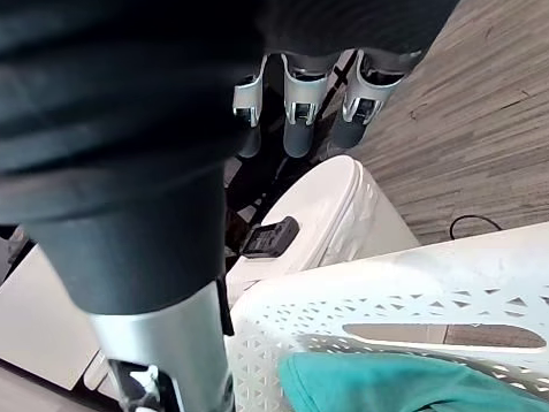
pixel column 371, row 112 camera distance (centimeters): 15.3
3D dist pixel column 454, row 358 to pixel column 343, row 129 (centimeters): 14.5
camera range to pixel column 431, row 402 (centimeters): 19.3
farther target (pixel column 343, row 129, pixel column 454, row 358): pixel column 454, row 358
